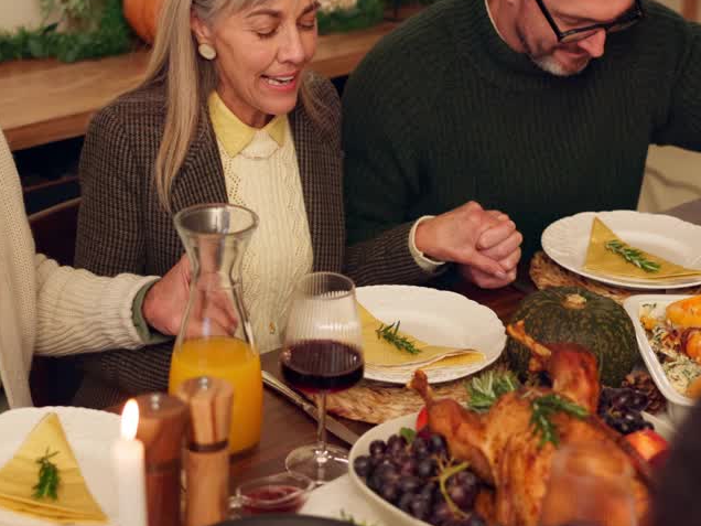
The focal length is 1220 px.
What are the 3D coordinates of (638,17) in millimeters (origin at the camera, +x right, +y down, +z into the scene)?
(539, -461, 2318)

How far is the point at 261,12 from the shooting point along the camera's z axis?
2.09 metres

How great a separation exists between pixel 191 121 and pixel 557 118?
80 centimetres

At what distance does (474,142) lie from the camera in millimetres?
2482

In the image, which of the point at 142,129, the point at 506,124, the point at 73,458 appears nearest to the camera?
the point at 73,458

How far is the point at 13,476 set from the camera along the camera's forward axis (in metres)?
1.37

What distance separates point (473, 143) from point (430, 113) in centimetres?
11

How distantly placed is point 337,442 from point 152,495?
1.23ft

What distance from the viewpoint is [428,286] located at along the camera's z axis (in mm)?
2164

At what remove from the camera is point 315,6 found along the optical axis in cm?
218

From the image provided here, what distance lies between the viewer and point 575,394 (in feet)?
4.58

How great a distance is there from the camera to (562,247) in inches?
84.7

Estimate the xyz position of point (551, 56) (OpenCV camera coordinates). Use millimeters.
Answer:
(396, -407, 2430)

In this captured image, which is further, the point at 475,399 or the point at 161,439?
the point at 475,399

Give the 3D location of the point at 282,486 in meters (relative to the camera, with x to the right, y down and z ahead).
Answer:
(-0.08, 0.25, 1.38)

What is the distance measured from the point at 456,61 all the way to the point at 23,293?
3.42 ft

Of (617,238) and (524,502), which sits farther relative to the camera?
(617,238)

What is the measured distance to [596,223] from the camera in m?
2.17

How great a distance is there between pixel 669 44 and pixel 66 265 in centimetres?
132

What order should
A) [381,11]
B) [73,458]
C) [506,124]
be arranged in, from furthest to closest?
[381,11], [506,124], [73,458]

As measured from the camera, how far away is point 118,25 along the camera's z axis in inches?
125

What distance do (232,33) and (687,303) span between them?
887 mm

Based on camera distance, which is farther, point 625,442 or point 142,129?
point 142,129
